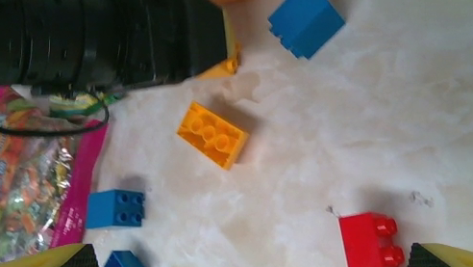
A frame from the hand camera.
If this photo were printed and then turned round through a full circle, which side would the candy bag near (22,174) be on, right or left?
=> left
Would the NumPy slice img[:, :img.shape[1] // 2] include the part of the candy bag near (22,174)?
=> yes
